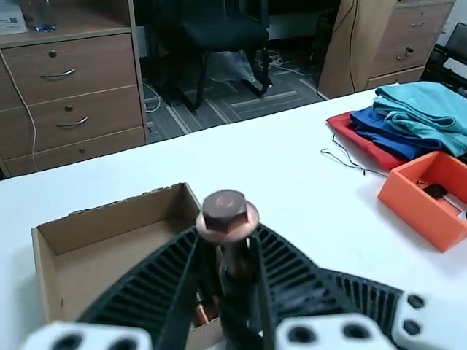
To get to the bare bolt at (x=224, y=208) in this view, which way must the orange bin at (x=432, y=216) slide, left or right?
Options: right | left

left

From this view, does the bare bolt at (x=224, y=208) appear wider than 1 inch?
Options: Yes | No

No

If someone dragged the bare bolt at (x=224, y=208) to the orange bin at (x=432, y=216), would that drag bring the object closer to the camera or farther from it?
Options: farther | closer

farther

